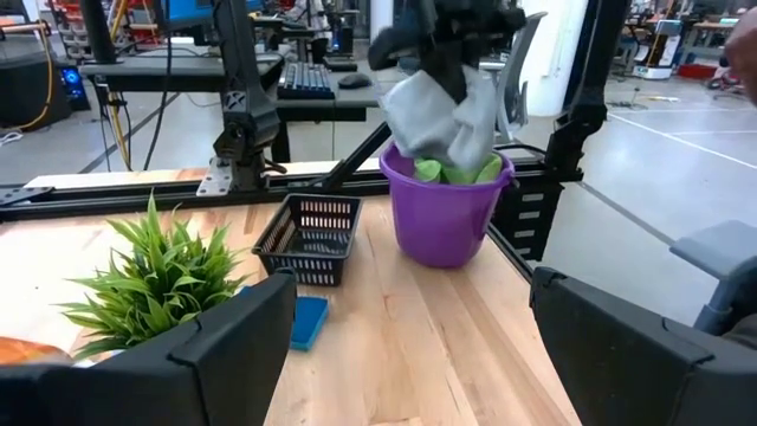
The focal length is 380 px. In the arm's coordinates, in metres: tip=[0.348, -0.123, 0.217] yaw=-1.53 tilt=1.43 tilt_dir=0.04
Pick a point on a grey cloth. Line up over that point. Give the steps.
Grey cloth: pixel (440, 113)
Going straight down, the gripper lands: below the picture
Gap right in the picture ~ 0.053 m
Gap up in the picture ~ 0.336 m
Picture right, in the arm's axes = (cos(yaw), sin(yaw)) = (cos(-1.53), sin(-1.53)) = (0.041, -0.999)
Picture up, in the arm's axes = (-sin(yaw), cos(yaw)) = (0.999, 0.041)
Move = gap right * picture right + gap up * picture up = 0.053 * (0.041, -0.999) + 0.336 * (0.999, 0.041) = (0.338, -0.039) m
New position = tip + move = (0.348, -0.123) + (0.338, -0.039) = (0.686, -0.162) m
Distance to move = sqrt(0.338**2 + (-0.039)**2) = 0.340 m
Lined up before moving (within 0.02 m)? 0.340 >= 0.02, so no
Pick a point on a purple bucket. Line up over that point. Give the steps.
Purple bucket: pixel (448, 225)
Going straight down, the gripper lands: below the picture
Gap right in the picture ~ 0.072 m
Gap up in the picture ~ 0.312 m
Picture right, in the arm's axes = (cos(yaw), sin(yaw)) = (cos(-1.53), sin(-1.53)) = (0.041, -0.999)
Picture up, in the arm's axes = (-sin(yaw), cos(yaw)) = (0.999, 0.041)
Move = gap right * picture right + gap up * picture up = 0.072 * (0.041, -0.999) + 0.312 * (0.999, 0.041) = (0.315, -0.059) m
New position = tip + move = (0.348, -0.123) + (0.315, -0.059) = (0.663, -0.182) m
Distance to move = sqrt(0.315**2 + (-0.059)**2) = 0.320 m
Lined up before moving (within 0.02 m)? 0.320 >= 0.02, so no
